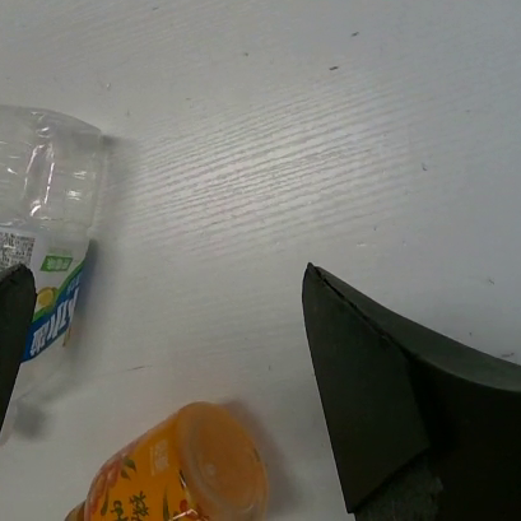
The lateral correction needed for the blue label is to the left.
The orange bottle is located 4.7 inches from the end effector's fingertips.
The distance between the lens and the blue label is 11.0 inches.
